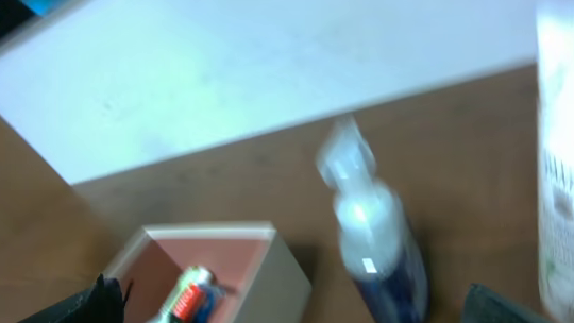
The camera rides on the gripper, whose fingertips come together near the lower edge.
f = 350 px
**Right or left: which way to slide the gripper toward the foam pump bottle?
(A) left
(B) right**
B

**Determine the axial distance between the fingertips and the foam pump bottle.
(A) 7.3 cm
(B) 12.0 cm**
B

